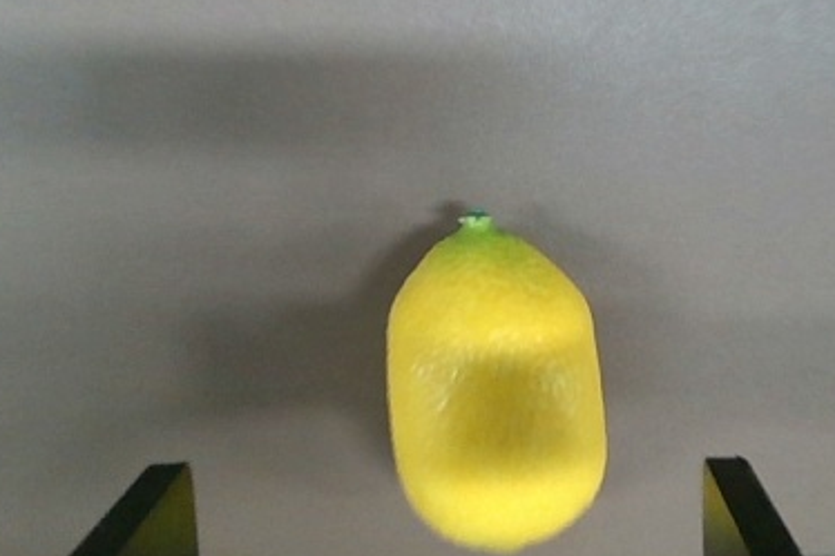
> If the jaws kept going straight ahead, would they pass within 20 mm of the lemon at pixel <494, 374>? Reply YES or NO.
YES.
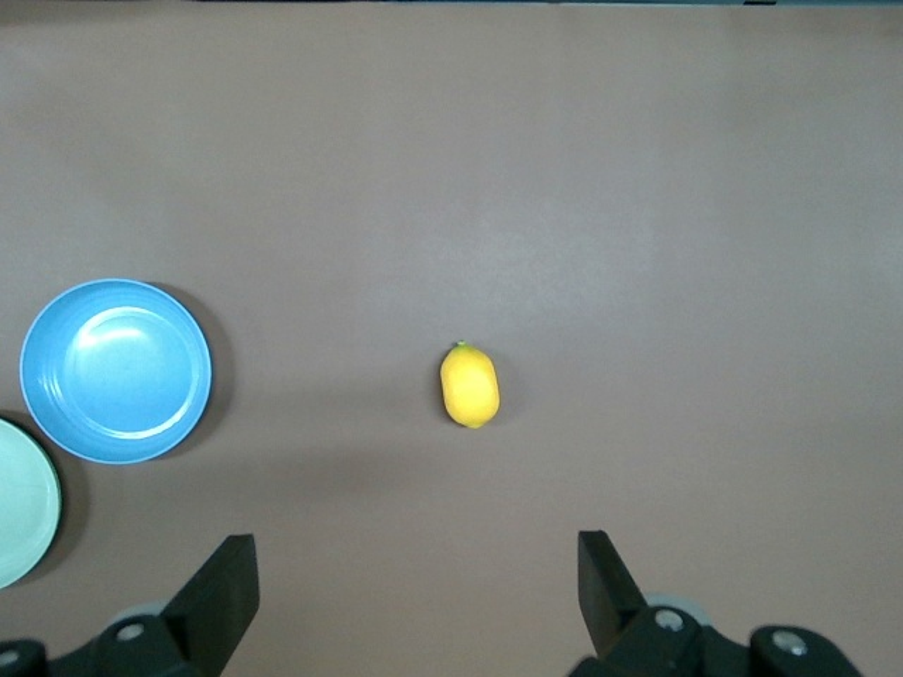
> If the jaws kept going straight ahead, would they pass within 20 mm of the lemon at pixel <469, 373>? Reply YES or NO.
NO.
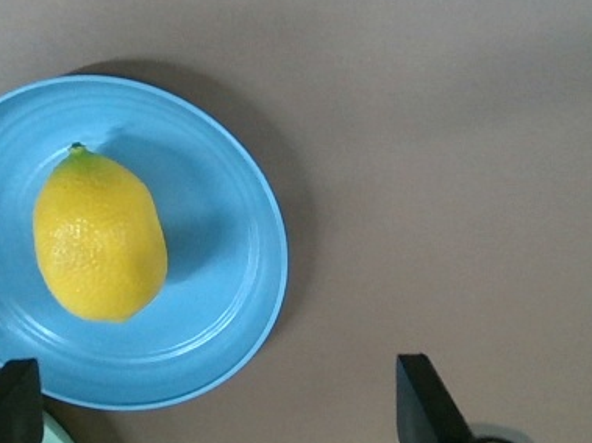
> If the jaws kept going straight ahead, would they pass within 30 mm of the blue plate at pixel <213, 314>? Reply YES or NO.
NO.
